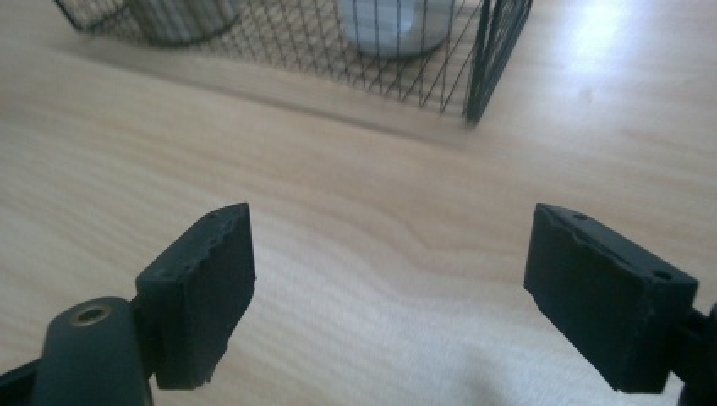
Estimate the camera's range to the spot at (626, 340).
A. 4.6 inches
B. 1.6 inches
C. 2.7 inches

C

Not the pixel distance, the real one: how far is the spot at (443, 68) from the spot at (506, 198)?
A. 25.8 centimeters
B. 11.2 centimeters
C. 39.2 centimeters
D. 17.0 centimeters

B

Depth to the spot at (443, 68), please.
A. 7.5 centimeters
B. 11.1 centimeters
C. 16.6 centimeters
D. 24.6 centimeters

D

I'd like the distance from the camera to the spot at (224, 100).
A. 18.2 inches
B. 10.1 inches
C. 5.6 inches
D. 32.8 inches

B

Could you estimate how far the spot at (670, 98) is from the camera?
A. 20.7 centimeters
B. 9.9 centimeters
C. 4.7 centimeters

A

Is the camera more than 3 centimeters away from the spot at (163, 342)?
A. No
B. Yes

B

